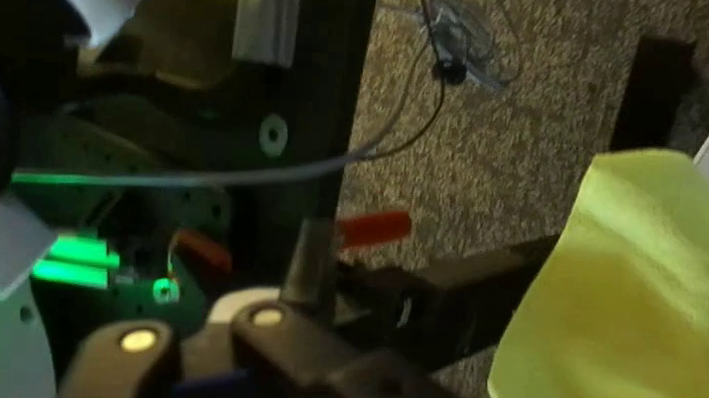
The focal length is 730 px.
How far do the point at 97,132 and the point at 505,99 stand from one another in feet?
2.819

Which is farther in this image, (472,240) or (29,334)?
(472,240)

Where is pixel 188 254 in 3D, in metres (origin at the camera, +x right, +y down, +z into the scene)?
(-0.085, 0.028, 0.386)

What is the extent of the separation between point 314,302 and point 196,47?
29.7 centimetres

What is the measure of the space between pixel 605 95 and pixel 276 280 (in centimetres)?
84.4

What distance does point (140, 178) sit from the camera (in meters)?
0.391

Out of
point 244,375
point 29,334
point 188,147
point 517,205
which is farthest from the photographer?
point 517,205

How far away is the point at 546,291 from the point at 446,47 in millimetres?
505

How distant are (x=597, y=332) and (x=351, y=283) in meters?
0.148

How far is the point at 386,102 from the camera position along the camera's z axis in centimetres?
136.0

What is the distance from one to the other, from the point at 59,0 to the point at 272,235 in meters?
0.149

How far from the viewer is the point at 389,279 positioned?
0.394 meters

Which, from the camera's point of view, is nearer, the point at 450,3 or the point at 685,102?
the point at 450,3

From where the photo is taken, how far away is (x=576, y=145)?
43.92 inches

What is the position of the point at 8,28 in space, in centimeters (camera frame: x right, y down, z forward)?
(-14.0, -7.0, 30.0)

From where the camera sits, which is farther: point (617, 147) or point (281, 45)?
point (617, 147)

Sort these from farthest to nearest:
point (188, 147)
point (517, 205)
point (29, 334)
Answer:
point (517, 205)
point (29, 334)
point (188, 147)

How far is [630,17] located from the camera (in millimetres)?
1038

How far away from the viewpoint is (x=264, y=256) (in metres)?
0.376

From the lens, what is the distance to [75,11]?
0.954 ft

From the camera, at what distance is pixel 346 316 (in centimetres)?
37.0

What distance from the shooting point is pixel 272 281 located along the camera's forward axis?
0.373 meters

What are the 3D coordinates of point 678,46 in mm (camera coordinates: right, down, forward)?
(460, -217, 995)
